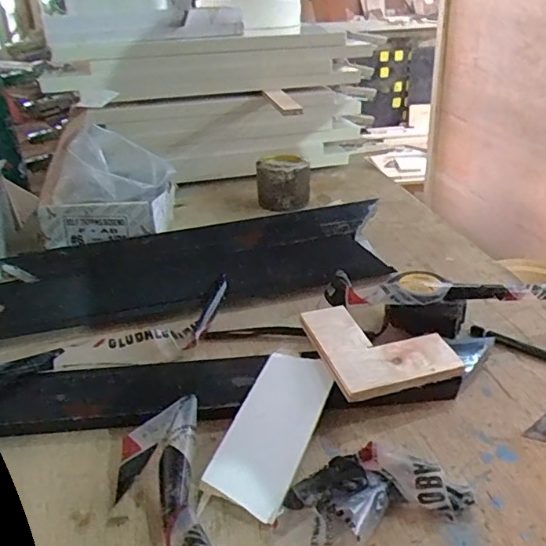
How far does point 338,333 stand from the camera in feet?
1.331

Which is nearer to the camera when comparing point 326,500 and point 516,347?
point 326,500

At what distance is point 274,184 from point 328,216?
152 mm

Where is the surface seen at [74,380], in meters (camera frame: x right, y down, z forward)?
(-0.143, 0.078, 0.391)

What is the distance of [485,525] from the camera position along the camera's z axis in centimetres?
29.7

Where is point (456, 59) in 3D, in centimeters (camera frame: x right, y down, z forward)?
(50.8, -59.1, 149.8)

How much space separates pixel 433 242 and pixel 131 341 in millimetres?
350

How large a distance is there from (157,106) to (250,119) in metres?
0.136

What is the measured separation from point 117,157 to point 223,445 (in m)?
0.417

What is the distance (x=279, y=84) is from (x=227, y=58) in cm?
8.7

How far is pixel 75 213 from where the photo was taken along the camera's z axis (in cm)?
57.0

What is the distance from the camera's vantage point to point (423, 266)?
1.882ft

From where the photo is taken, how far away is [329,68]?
81.9cm

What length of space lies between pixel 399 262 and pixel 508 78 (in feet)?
3.409

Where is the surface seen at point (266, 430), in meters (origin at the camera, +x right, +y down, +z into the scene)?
(-0.004, 0.101, 0.349)

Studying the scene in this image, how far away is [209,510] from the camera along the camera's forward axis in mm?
313

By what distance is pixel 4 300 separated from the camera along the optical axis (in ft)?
1.564

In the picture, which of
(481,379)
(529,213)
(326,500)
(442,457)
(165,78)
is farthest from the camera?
(529,213)

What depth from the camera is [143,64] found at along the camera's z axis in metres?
0.743

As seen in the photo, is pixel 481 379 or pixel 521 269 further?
pixel 521 269

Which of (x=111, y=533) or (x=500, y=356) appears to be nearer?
(x=111, y=533)

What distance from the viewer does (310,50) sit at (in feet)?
2.621

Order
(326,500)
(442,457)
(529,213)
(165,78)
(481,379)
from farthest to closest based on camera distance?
(529,213), (165,78), (481,379), (442,457), (326,500)
